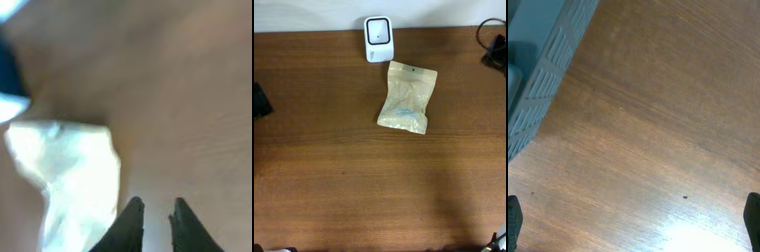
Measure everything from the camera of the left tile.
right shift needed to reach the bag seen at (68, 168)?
No
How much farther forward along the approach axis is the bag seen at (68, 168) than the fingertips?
Approximately 0.180m.
